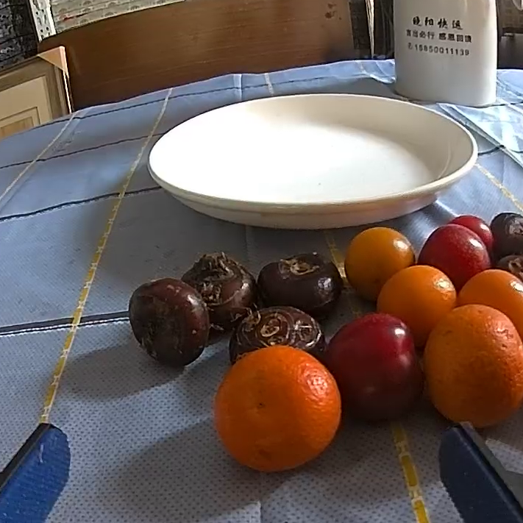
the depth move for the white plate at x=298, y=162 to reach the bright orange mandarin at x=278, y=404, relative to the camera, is closer
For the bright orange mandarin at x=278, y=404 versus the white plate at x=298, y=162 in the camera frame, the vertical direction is down.
